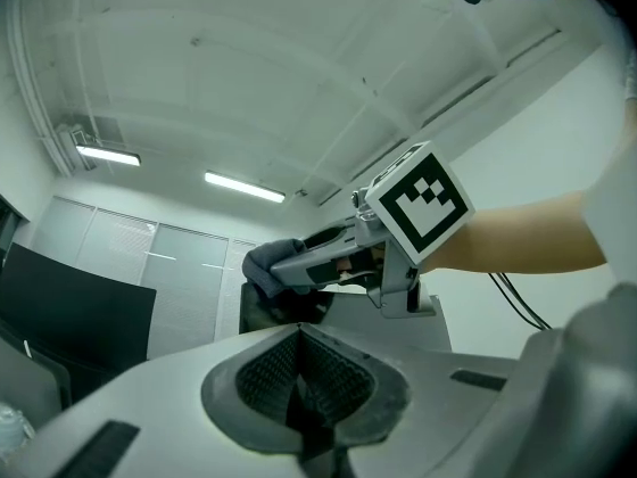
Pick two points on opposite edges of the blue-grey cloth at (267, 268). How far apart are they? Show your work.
True span ≈ 5.6 cm
Edges: (259, 286), (281, 240)
Apparent span = sqrt((281 - 259)^2 + (286 - 240)^2) = 51 px
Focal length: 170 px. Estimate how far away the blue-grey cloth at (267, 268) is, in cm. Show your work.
Distance = focal length * true span / apparent span = 170 * 5.6 / 51 = 18.7 cm
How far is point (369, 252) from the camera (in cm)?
14.1
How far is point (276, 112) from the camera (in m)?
1.998
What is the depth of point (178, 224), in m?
2.390
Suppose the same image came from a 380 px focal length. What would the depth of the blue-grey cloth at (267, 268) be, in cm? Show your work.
Distance = focal length * true span / apparent span = 380 * 5.6 / 51 = 41.7 cm
